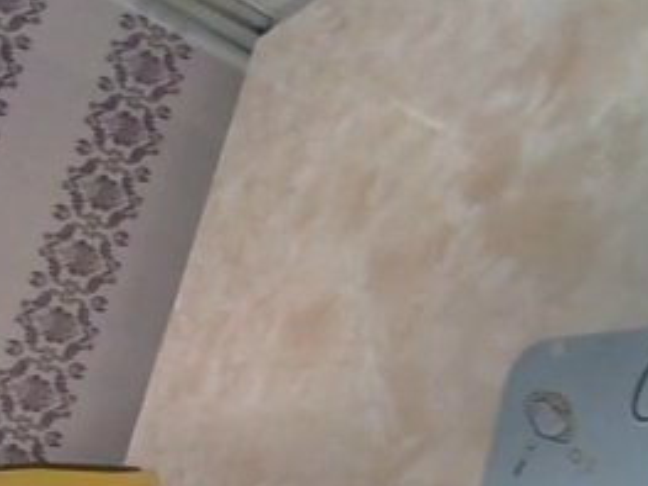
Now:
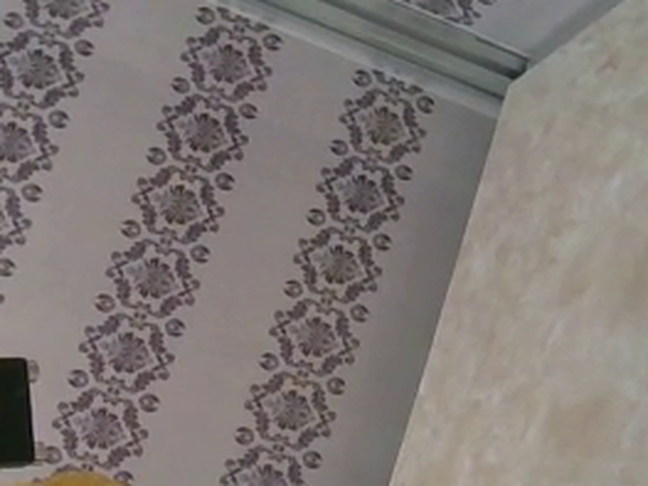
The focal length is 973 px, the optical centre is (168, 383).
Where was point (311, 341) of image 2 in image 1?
[77, 262]
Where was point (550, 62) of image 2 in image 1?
[292, 23]
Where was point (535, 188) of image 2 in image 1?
[277, 130]
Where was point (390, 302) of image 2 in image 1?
[149, 228]
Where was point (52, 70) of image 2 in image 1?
out of view
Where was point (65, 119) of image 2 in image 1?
out of view
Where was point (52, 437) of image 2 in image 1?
out of view
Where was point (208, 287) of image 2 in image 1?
out of view
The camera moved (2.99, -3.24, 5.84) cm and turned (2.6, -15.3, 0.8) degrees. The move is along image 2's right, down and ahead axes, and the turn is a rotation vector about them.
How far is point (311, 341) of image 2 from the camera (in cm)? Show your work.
Same point in image 1: (77, 262)
Lens distortion: small
Corrected for the turn = (77, 262) rotated by (-2.6, 15.3, -0.8) degrees = (337, 305)
Parallax in y = 305 − 341 = -36 px
Pixels from centre = 305 − 383 = -78 px
Depth = (focal length × move down − pixels from centre × move ahead) / parallax = (973 × (-3.24) − (-78) × 5.84) / (-36) = (-3152.52 − (-455.52)) / (-36) = -2697 / (-36) = 74.9 cm
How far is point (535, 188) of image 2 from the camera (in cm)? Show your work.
Same point in image 1: (277, 130)
Lens distortion: small
Corrected for the turn = (277, 130) rotated by (-2.6, 15.3, -0.8) degrees = (549, 158)
Parallax in y = 158 − 188 = -30 px
Pixels from centre = 158 − 383 = -225 px
Depth = (focal length × move down − pixels from centre × move ahead) / parallax = (973 × (-3.24) − (-225) × 5.84) / (-30) = (-3152.52 − (-1314)) / (-30) = -1838.52 / (-30) = 61.3 cm
